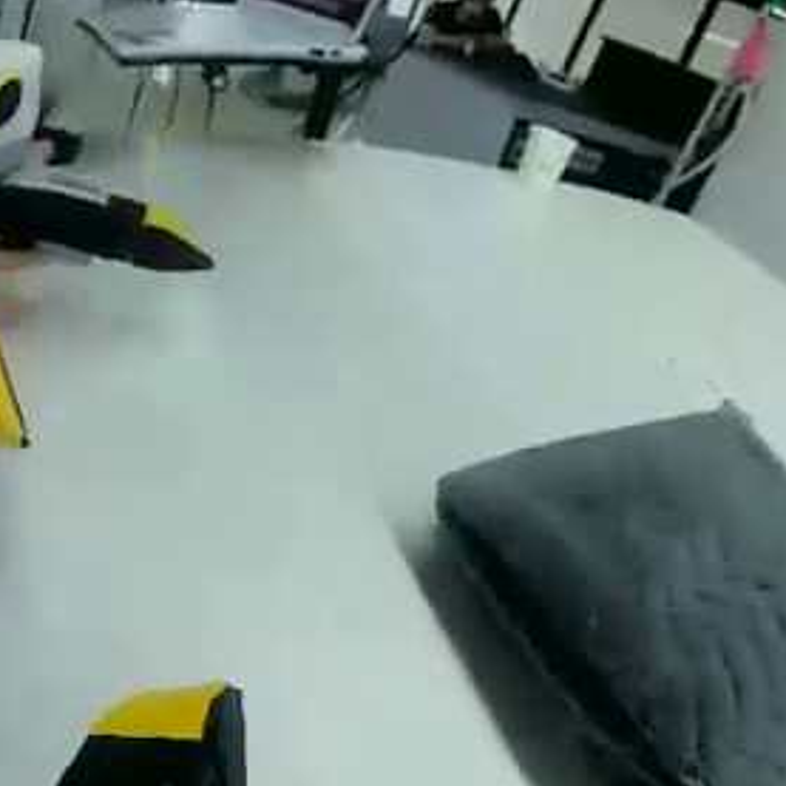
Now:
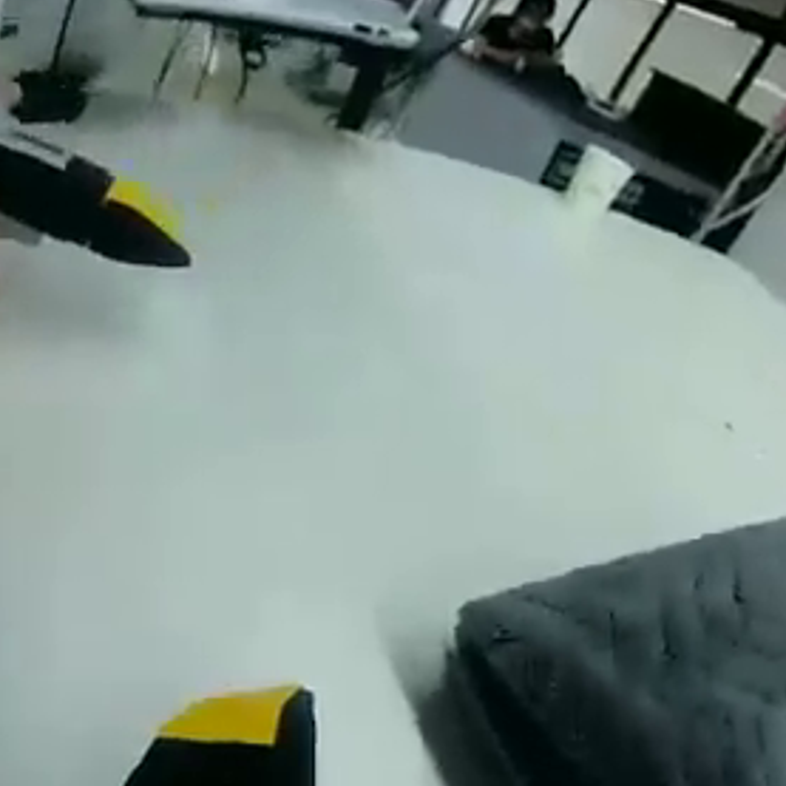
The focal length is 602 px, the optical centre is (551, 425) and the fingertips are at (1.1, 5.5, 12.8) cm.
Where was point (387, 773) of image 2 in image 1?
[393, 621]
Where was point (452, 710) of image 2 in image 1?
[441, 568]
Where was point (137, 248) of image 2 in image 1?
[172, 259]
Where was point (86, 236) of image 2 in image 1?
[128, 254]
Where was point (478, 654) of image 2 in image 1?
[454, 512]
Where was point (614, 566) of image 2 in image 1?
[556, 449]
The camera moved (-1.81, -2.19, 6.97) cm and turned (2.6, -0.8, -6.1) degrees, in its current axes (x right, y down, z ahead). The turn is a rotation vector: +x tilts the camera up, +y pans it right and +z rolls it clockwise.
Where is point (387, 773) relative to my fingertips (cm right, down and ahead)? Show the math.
Same point in image 1: (393, 621)
Lens distortion: too large to triangulate
Depth: about 14.4 cm
Right of the camera: about -4.6 cm
Down from the camera: about 9.8 cm
Offset = (right, down, depth) - fingertips = (-4.6, 9.8, 14.4) - (1.1, 5.5, 12.8) = (-5.7, 4.3, 1.6) cm
Would closing now pinch that exact spot? no
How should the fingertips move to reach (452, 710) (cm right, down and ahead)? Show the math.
Same point in image 1: (441, 568)
Lens distortion: too large to triangulate
Depth: about 17.1 cm
Right of the camera: about -3.1 cm
Down from the camera: about 8.9 cm
Offset = (right, down, depth) - fingertips = (-3.1, 8.9, 17.1) - (1.1, 5.5, 12.8) = (-4.2, 3.4, 4.3) cm
Would closing now pinch that exact spot? no
